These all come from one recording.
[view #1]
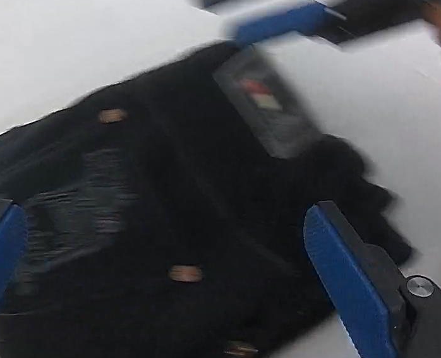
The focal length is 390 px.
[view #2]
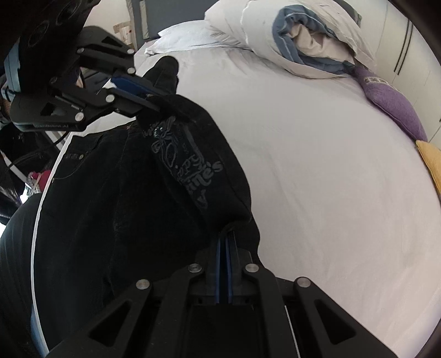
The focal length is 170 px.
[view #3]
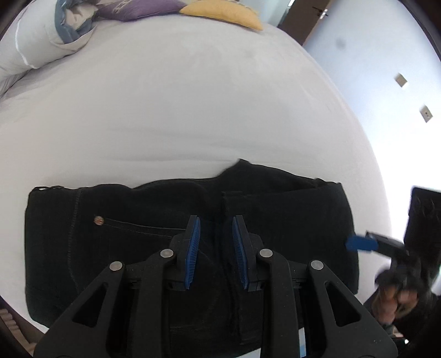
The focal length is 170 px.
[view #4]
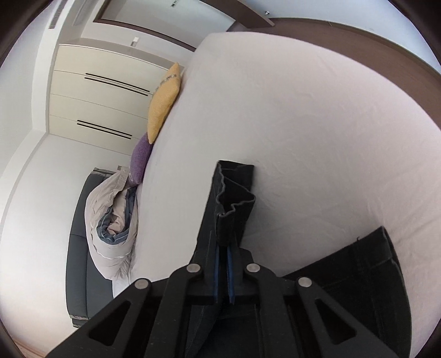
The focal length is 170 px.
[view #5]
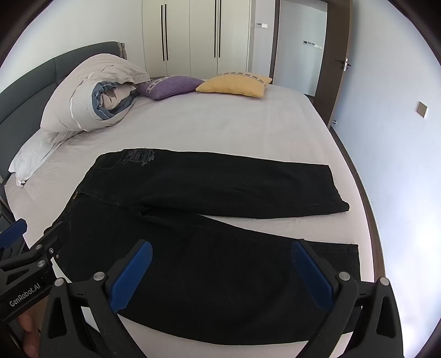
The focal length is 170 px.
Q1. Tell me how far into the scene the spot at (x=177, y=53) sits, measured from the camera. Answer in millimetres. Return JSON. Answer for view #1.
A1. {"estimate_mm": 274}

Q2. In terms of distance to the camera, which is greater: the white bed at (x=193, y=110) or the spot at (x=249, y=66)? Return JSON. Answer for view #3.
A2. {"estimate": "spot at (x=249, y=66)"}

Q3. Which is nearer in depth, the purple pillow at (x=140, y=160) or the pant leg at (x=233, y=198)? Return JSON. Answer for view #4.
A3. {"estimate": "pant leg"}

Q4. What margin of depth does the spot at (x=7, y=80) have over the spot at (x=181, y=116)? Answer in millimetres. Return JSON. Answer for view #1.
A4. {"estimate_mm": 87}

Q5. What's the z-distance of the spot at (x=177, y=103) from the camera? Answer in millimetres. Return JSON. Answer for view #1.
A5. {"estimate_mm": 209}

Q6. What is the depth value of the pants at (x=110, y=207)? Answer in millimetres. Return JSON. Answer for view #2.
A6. {"estimate_mm": 162}

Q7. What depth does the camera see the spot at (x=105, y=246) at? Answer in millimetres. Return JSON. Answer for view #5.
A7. {"estimate_mm": 258}

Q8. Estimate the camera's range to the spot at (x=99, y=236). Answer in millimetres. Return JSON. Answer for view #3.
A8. {"estimate_mm": 151}

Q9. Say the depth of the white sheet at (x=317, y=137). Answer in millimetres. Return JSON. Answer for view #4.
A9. {"estimate_mm": 125}

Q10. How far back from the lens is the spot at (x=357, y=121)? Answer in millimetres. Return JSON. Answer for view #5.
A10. {"estimate_mm": 1231}

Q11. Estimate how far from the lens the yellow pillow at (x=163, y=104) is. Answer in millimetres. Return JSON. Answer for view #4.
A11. {"estimate_mm": 794}

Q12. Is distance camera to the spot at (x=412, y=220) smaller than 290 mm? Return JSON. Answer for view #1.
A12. {"estimate": true}

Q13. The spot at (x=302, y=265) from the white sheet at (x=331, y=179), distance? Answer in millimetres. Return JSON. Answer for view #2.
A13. {"estimate_mm": 129}

